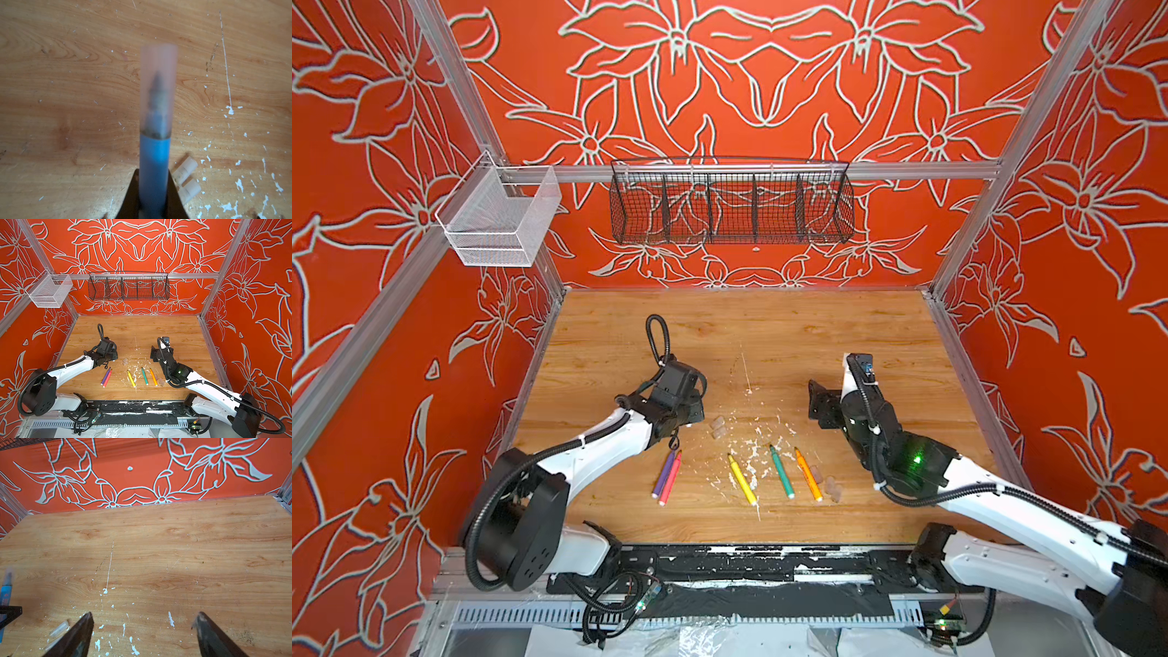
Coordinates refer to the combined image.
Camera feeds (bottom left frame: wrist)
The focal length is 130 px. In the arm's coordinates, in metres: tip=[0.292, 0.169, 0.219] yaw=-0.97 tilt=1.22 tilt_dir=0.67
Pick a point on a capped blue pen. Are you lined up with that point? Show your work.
Capped blue pen: pixel (3, 599)
Spot straight below the gripper: (164, 651)
Error right in the picture ≈ -0.292 m
Error up in the picture ≈ 0.073 m
Picture right, in the arm's axes = (cos(yaw), sin(yaw)) = (cos(-0.97), sin(-0.97)) = (0.565, -0.825)
Picture up, in the arm's axes = (-sin(yaw), cos(yaw)) = (0.825, 0.565)
Move = error right × picture right + error up × picture up = -0.292 × (0.565, -0.825) + 0.073 × (0.825, 0.565) = (-0.105, 0.282) m
New position = tip + move = (0.292, 0.169) + (-0.105, 0.282) = (0.187, 0.451) m
Length of the move = √((-0.105)² + 0.282²) = 0.301 m
Lined up (within 0.02 m)? 0.301 ≥ 0.02, so no
